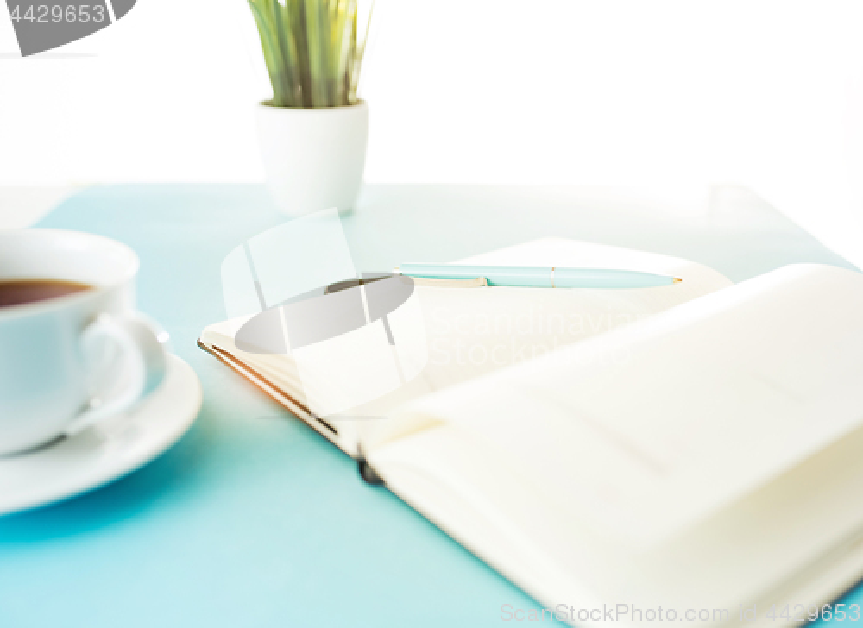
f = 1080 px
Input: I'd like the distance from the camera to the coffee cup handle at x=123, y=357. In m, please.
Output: 0.372 meters
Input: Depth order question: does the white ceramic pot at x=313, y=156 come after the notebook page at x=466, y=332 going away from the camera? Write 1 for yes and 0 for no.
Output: 1
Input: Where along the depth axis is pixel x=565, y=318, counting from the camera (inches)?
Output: 17.0 inches
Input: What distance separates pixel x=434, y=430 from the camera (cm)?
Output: 35.9 centimeters
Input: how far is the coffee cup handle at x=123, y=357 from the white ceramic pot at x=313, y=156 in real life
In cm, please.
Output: 34.5 centimeters
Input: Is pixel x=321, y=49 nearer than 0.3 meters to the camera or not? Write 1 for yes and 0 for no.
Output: 0
